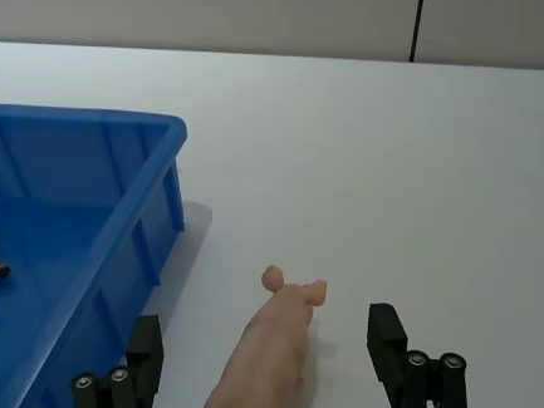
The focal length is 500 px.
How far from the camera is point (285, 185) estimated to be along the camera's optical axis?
35.0 cm

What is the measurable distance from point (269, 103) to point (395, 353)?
1.025 feet

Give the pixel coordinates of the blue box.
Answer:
[40,119]

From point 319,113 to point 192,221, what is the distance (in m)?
0.162

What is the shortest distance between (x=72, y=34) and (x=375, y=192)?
0.407 meters

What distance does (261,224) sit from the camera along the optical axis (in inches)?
12.58

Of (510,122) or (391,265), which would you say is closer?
(391,265)

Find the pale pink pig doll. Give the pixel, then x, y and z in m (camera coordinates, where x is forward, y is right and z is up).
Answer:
[270,355], at (0.193, -0.001, -0.059)

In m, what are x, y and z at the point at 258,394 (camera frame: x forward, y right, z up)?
(0.181, -0.005, -0.070)

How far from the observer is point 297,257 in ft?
0.973

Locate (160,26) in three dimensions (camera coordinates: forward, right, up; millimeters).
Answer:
(528, -121, 192)

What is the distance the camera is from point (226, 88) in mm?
460

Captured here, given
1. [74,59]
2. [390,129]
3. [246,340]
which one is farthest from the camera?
[74,59]

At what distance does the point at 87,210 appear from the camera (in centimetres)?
32.6

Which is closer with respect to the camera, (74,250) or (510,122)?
(74,250)

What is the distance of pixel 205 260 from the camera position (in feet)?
0.972

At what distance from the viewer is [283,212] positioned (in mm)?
328

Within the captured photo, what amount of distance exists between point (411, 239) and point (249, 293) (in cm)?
10.6

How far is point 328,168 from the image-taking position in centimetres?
36.4
